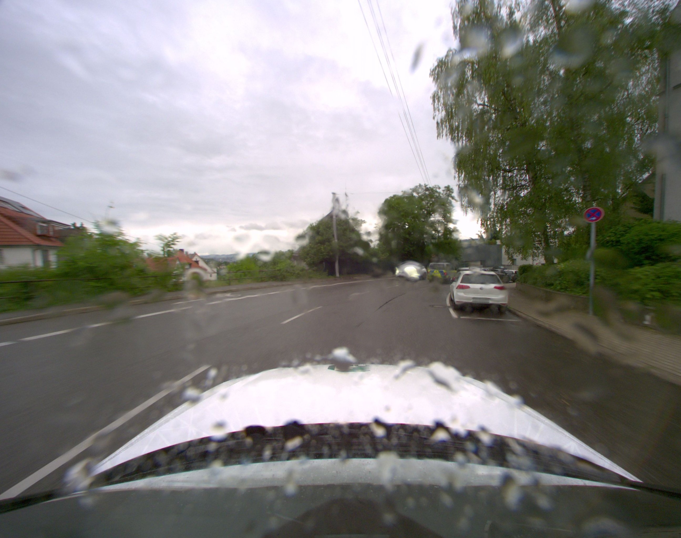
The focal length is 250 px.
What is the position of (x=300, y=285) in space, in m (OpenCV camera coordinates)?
(-3.22, 1.24, 18.20)

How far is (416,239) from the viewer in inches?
1625

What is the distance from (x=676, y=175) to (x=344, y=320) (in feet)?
51.1

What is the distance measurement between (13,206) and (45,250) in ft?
36.7

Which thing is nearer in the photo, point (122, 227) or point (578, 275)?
point (578, 275)

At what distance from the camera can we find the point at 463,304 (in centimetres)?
937

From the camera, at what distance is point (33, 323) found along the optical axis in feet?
20.7

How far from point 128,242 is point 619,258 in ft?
62.0

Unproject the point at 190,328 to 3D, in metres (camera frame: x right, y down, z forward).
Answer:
(-3.71, 1.44, 6.09)

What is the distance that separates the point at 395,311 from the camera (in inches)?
350

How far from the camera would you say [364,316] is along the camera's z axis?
794 cm

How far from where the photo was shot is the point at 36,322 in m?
6.31

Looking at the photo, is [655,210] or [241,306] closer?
[241,306]

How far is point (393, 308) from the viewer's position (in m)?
9.64

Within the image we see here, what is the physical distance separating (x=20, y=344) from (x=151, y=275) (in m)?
8.31

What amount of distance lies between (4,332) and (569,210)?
2009 centimetres

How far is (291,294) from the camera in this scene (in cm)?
1322

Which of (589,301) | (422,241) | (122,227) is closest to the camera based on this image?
(589,301)

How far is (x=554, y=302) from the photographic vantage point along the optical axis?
31.2 feet

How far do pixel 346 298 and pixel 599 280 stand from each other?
859 cm

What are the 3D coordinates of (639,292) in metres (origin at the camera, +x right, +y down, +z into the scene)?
(6.89, 0.58, 5.96)

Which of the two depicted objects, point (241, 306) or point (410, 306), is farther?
point (410, 306)

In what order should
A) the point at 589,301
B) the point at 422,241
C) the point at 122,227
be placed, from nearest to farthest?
the point at 589,301, the point at 122,227, the point at 422,241
